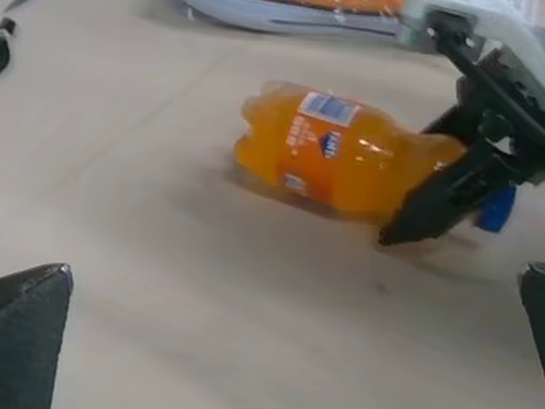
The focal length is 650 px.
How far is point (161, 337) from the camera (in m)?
0.304
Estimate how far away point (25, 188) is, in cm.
39.2
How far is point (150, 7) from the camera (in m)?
0.573
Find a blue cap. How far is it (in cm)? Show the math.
Pixel: (498, 206)
Endpoints: (485, 230), (507, 186)
Size in the image = √((507 - 485)² + (230 - 186)²) = 49 px
Physical size ≈ 2.4 cm
Depth = focal length × physical size / size in the image = 650 × 2.4 / 49 = 31.8 cm
